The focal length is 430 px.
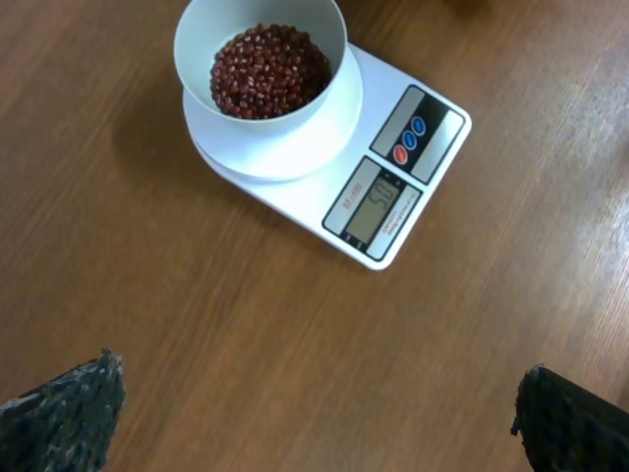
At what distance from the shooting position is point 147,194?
0.370 meters

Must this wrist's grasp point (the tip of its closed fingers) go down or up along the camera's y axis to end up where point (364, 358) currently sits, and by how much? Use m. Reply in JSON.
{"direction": "down", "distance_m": 0.062}

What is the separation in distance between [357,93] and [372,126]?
29mm

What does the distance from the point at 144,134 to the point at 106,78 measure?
70 mm

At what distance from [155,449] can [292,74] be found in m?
0.306

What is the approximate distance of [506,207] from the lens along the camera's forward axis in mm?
347

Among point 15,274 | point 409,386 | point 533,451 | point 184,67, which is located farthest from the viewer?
point 15,274

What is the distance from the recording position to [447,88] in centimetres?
37.1

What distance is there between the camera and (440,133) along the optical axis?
34.5 centimetres

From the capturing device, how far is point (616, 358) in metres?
0.320

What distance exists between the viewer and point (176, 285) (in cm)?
35.2

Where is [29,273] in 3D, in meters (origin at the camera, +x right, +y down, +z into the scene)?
(-0.240, 0.032, 0.363)

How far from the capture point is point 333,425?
32.3 centimetres

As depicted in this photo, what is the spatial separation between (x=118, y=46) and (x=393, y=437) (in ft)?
1.371

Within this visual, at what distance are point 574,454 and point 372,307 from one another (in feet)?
0.854

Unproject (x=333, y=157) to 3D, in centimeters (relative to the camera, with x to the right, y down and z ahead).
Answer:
(1.5, -6.2, 33.7)

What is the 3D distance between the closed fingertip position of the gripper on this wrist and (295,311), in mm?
249

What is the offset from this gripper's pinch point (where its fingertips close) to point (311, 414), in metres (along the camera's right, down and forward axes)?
(-0.004, 0.103, 0.231)

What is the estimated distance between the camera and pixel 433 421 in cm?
31.9

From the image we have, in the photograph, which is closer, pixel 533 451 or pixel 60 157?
pixel 533 451

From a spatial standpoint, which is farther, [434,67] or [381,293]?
[434,67]

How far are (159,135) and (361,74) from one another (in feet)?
0.603

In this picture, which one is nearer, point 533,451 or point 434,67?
point 533,451

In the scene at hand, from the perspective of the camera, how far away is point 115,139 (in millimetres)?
382

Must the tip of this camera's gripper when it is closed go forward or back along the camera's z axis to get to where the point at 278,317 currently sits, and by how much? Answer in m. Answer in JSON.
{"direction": "forward", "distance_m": 0.246}

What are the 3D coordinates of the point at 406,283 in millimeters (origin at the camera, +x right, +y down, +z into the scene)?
(75, 39, 341)

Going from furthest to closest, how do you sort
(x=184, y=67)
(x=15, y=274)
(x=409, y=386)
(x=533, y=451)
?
(x=15, y=274) → (x=409, y=386) → (x=184, y=67) → (x=533, y=451)
